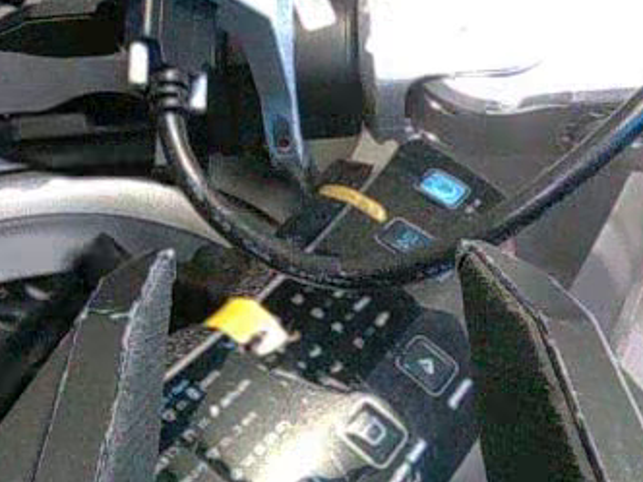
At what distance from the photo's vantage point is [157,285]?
0.331 feet

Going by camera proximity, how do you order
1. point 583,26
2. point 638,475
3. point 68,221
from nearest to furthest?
point 638,475
point 583,26
point 68,221

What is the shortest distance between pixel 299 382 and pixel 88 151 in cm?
33.0

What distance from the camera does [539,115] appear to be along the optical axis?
0.731 ft

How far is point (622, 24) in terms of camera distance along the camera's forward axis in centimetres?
21.8

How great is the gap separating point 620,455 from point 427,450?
16.2cm

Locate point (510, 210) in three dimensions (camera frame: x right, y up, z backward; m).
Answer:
(0.045, 0.008, -0.198)

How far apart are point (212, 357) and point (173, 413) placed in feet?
0.07

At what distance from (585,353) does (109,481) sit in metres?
0.05

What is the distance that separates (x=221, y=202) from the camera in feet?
0.66

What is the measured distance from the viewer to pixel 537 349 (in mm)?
87

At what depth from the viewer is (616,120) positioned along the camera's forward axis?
190 millimetres

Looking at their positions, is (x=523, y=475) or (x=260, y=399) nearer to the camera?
(x=523, y=475)

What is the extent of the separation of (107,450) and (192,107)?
0.13m

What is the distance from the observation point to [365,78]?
0.23 m

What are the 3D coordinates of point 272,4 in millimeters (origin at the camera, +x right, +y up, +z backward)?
(-13, 60, -194)

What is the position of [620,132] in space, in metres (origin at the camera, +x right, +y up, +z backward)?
(0.068, 0.025, -0.189)

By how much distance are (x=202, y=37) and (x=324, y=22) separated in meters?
0.05

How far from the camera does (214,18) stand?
0.19 m

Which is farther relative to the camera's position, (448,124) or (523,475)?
(448,124)

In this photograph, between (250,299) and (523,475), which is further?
(250,299)

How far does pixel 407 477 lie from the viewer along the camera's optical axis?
0.23 meters

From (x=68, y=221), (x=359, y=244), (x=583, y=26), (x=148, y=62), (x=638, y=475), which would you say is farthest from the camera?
(x=68, y=221)
